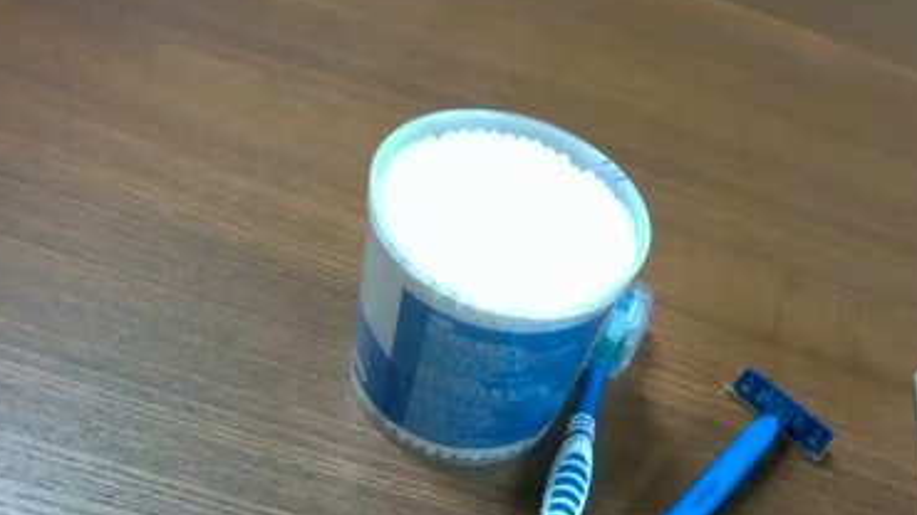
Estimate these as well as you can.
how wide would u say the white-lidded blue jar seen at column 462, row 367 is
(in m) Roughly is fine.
0.07m

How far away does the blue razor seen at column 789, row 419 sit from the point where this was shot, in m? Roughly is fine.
0.30m

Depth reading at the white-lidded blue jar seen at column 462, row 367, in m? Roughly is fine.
0.22m

